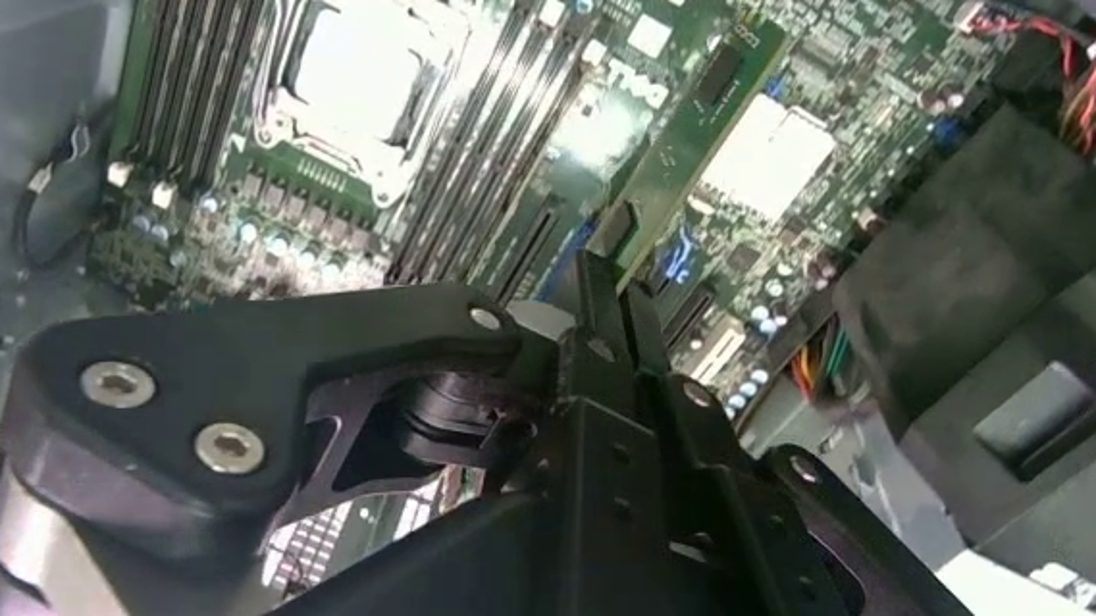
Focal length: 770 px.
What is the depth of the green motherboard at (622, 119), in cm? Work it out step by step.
Physical span: about 32.5 cm
Edges: (131, 35), (912, 169)
Span in pixels = sqrt((912 - 131)^2 + (169 - 35)^2) = 792 px
Distance from the camera = focal length * physical span / span in pixels = 770 * 32.5 / 792 = 31.6 cm
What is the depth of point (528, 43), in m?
0.30
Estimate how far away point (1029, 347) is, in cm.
21.6
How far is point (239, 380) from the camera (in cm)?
8.0
